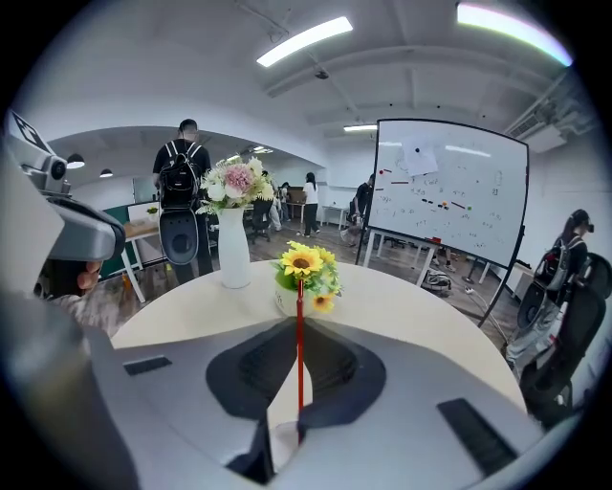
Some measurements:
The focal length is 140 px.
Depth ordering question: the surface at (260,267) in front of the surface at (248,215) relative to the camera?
yes

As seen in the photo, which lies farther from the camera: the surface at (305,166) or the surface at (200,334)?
the surface at (305,166)

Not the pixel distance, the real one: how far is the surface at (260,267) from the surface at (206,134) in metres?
2.91 m

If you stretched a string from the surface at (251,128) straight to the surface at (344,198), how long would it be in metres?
3.39 m

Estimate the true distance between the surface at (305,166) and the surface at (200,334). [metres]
5.23 m

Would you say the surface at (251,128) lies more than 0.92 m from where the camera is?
yes

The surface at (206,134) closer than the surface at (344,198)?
yes

